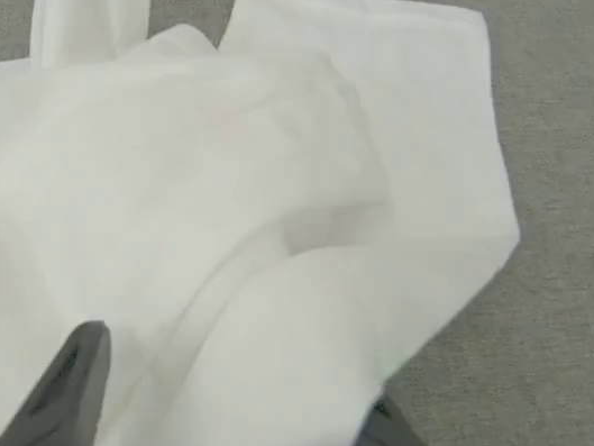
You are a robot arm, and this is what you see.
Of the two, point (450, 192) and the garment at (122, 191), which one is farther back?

Point (450, 192).

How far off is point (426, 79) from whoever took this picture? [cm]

22.9 cm.

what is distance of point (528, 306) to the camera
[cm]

18.7 cm.

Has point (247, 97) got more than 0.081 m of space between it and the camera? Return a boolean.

True

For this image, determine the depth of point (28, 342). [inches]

5.1 in.

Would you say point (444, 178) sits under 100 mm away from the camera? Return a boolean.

False

